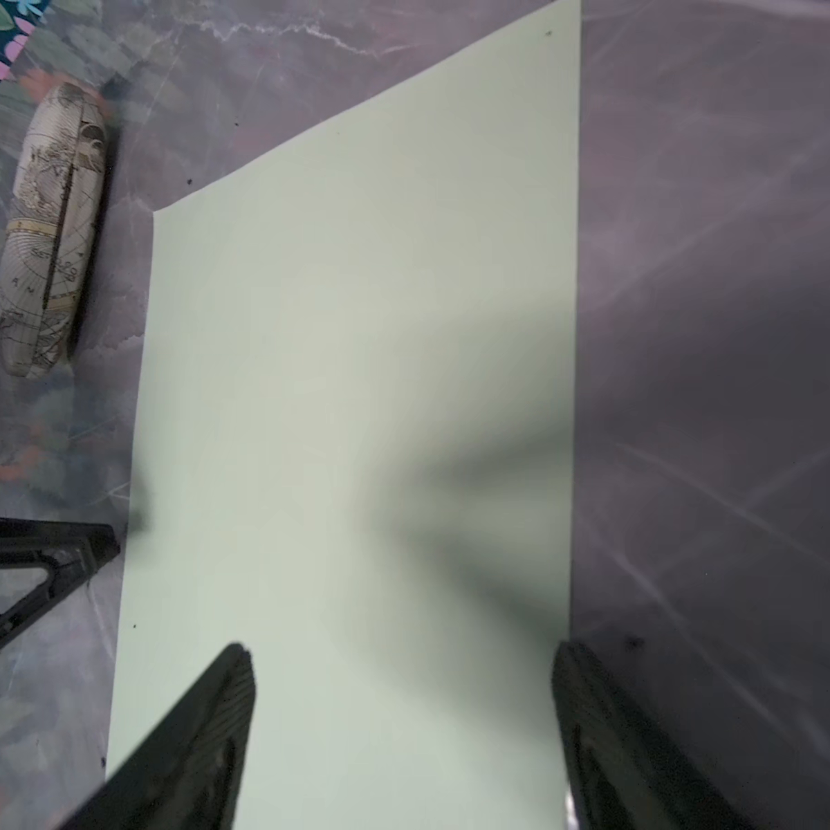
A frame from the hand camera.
<question>What is the Euclidean distance from the gripper fingertips to the paper at (353, 485) in cm? Just the number.</question>
<answer>5</answer>
